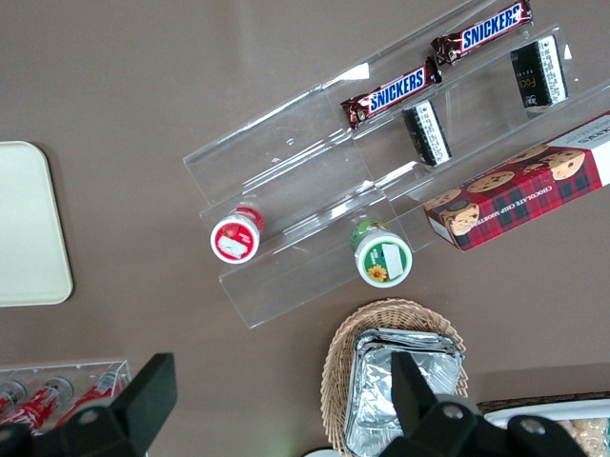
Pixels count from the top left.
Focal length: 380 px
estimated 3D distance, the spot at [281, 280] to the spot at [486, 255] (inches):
13.0
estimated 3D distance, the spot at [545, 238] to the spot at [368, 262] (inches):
15.4
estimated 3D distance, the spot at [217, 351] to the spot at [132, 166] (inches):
13.0
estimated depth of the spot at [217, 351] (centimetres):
64.1
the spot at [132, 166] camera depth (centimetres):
56.7
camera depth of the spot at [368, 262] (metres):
0.374
